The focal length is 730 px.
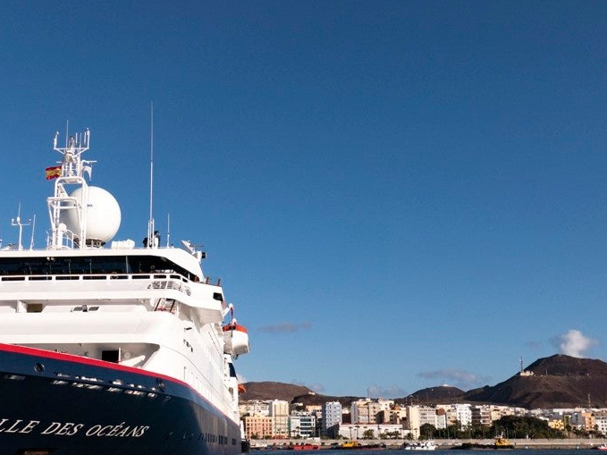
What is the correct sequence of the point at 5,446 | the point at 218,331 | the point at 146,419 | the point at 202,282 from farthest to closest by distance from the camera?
the point at 218,331 > the point at 202,282 > the point at 146,419 > the point at 5,446

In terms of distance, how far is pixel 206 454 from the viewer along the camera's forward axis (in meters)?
27.7

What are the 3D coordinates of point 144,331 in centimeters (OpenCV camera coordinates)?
(-468, 305, 2127)

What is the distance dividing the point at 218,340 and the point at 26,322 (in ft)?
58.9

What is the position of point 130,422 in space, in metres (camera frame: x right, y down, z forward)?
(-4.63, 5.22, 19.42)

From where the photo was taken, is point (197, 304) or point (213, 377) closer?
point (197, 304)

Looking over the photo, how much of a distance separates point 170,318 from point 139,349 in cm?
133

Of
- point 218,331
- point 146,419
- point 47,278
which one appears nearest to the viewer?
point 146,419

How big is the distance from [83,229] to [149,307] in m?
7.17

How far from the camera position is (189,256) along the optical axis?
29590 mm

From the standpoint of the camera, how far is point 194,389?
24166mm

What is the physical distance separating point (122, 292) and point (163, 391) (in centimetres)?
434

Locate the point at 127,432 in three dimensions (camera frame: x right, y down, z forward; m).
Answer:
(-4.76, 5.53, 19.58)

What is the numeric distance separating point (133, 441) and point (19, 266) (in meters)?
8.68

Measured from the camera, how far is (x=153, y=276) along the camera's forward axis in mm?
24891

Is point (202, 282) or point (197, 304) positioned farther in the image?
point (202, 282)

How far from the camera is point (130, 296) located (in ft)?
76.4

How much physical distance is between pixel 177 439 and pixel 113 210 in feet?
43.5

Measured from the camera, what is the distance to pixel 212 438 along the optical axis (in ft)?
96.9

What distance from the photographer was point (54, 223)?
99.3ft

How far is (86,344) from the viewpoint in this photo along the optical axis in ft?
68.8

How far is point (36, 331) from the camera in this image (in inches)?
815
